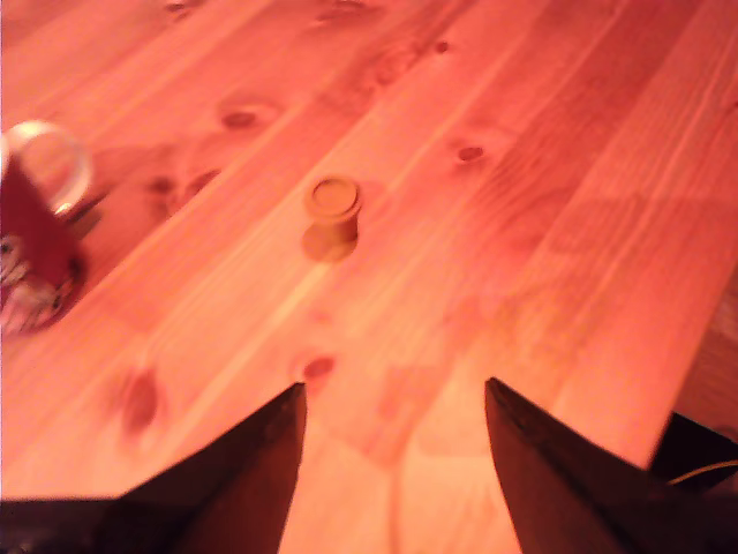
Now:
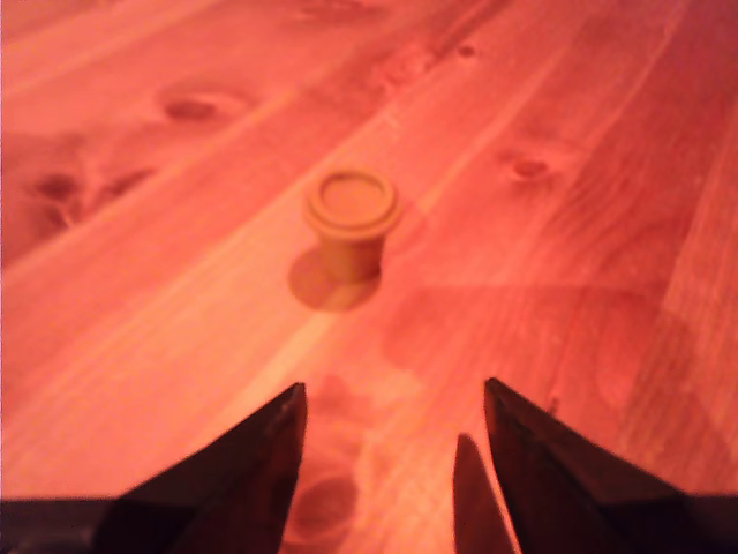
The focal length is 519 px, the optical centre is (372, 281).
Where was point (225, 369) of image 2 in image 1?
[266, 298]
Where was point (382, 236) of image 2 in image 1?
[353, 217]
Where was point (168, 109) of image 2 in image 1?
[224, 120]
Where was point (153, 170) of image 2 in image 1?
[219, 169]
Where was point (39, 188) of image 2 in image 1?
[151, 187]
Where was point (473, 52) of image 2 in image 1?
[447, 47]
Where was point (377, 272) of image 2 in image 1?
[356, 236]
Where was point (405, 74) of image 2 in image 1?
[391, 74]
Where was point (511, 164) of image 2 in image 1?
[457, 150]
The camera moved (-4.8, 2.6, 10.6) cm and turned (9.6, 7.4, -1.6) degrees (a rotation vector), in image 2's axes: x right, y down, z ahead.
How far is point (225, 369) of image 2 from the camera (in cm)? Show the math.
In image 1: (266, 298)
Lens distortion: small
Corrected for the turn = (266, 298) rotated by (-9.6, -7.4, 1.6) degrees = (189, 385)
Shift in x = 189 - 225 = -36 px
Pixels from centre = 189 - 372 = -183 px
Depth = (focal length × move right - pixels from centre × move ahead) / shift = (519 × (-4.8) - (-183) × 10.6) / (-36) = (-2491.2 - (-1939.8)) / (-36) = -551.4 / (-36) = 15.3 cm
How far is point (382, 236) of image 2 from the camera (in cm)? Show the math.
In image 1: (353, 217)
Lens distortion: small
Corrected for the turn = (353, 217) rotated by (-9.6, -7.4, 1.6) degrees = (286, 303)
Shift in x = 286 - 382 = -96 px
Pixels from centre = 286 - 372 = -86 px
Depth = (focal length × move right - pixels from centre × move ahead) / shift = (519 × (-4.8) - (-86) × 10.6) / (-96) = (-2491.2 - (-911.6)) / (-96) = -1579.6 / (-96) = 16.5 cm
